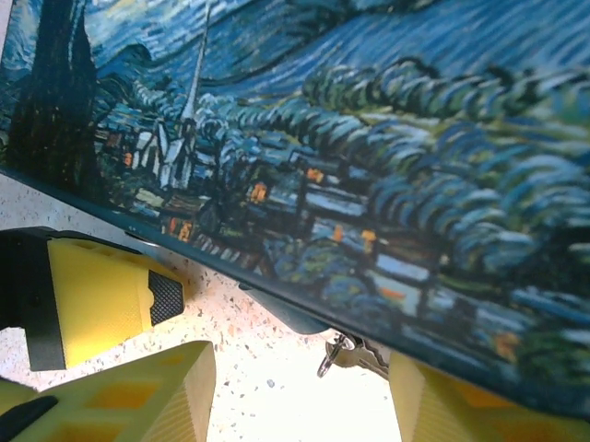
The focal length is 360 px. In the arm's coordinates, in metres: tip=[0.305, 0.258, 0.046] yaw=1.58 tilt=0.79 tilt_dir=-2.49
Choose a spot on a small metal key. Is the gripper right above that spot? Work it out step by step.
Small metal key: at (365, 354)
Spot straight below the gripper: (354, 338)
Gap right in the picture ≈ 0.003 m
Gap up in the picture ≈ -0.005 m
Picture right, in the arm's axes = (cos(yaw), sin(yaw)) = (cos(1.58), sin(1.58)) = (-0.009, 1.000)
Picture up, in the arm's axes = (-sin(yaw), cos(yaw)) = (-1.000, -0.009)
Move = gap right · picture right + gap up · picture up = 0.003 · (-0.009, 1.000) + (-0.005) · (-1.000, -0.009) = (0.005, 0.003) m
Goal = tip + move = (0.305, 0.258) + (0.005, 0.003) = (0.310, 0.261) m
Length of the move = √(0.005² + 0.003²) = 0.006 m
Lined up (within 0.02 m)? 0.006 < 0.02, so yes
